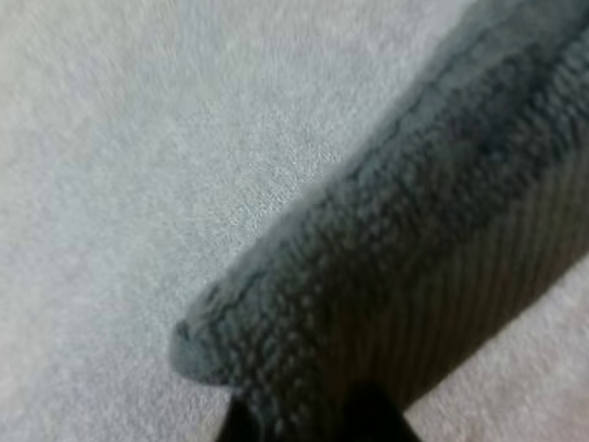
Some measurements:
How far back from the lens is the surface at column 169, row 234?
43.2 cm
If you measured straight from the surface at column 126, row 38 to the surface at column 169, row 234 with a ruler, what would you get?
11.5 cm
what is the distance from camera to the surface at column 82, row 272 minus the distance to the surface at column 515, row 344
6.8 cm
The surface at column 126, row 38 vs the surface at column 543, row 398: is the first one farther from the camera? True or false?
True
